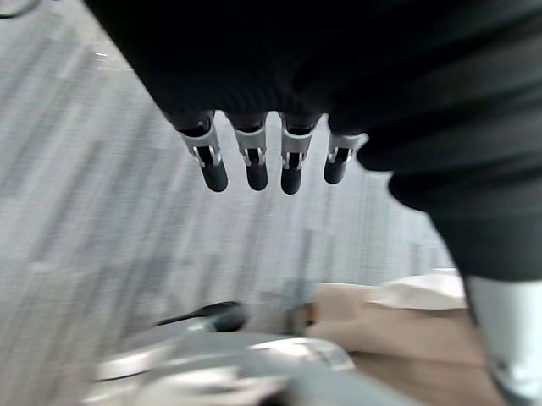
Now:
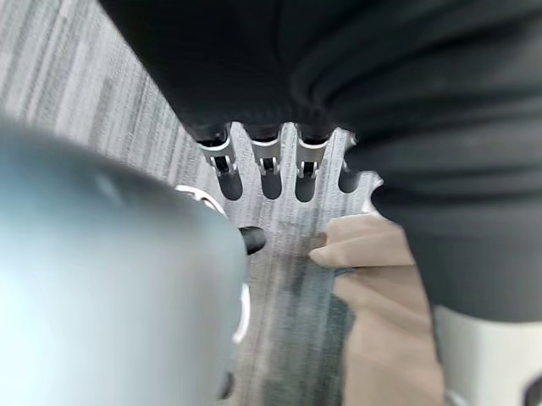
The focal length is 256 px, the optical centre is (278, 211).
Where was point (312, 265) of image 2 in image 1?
hidden
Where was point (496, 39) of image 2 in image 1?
on the gripper
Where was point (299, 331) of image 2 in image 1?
out of view
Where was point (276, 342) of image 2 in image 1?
out of view
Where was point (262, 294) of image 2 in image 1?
hidden
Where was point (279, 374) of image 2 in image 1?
out of view
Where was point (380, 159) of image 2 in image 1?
on the gripper
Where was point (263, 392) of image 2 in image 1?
out of view
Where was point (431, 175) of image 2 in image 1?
on the gripper
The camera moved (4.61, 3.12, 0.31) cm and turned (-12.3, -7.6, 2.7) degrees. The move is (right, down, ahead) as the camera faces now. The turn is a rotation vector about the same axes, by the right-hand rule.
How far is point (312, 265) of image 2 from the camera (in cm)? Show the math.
Same point in image 1: hidden, so can't triangulate
Depth ≈ 60.2 cm
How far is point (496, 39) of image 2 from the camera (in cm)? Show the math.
Same point in image 1: it moves with the camera, so can't triangulate
Depth ≈ 4.1 cm
